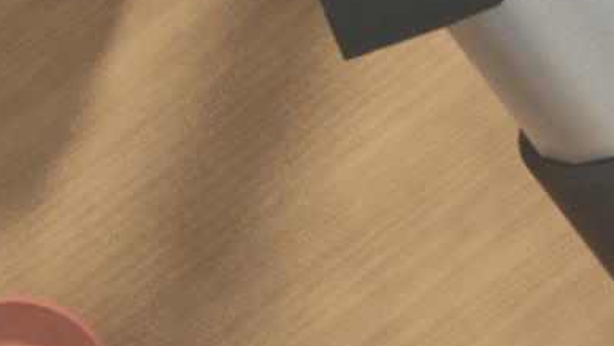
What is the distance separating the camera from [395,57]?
1.671ft

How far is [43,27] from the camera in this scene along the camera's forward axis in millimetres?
536

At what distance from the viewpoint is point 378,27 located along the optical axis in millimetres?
225

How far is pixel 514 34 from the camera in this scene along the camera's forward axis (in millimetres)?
233

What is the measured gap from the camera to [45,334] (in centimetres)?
51.0
